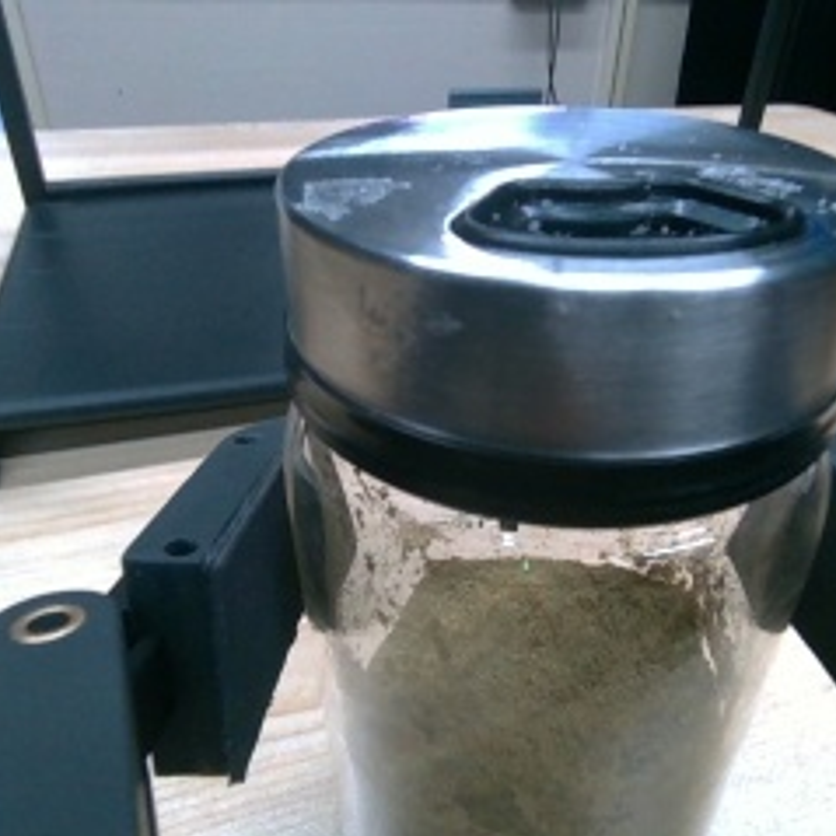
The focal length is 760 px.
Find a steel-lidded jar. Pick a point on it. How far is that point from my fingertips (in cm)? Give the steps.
Where the fingertips would meet: at (528, 463), depth ≈ 11.2 cm
Steel-lidded jar: at (578, 274), depth ≈ 5.7 cm
Forward = object depth - fingertip depth = 5.7 - 11.2 = -5.5 cm
Right of the fingertips ≈ -0.1 cm
Down from the fingertips ≈ -1.7 cm
Straight-line distance = sqrt(forward^2 + right^2 + down^2) = sqrt((-5.5)^2 + (-0.1)^2 + (-1.7)^2) = 5.8 cm
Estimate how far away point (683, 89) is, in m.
1.555
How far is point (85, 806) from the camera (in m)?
0.050
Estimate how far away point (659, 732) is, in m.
0.078
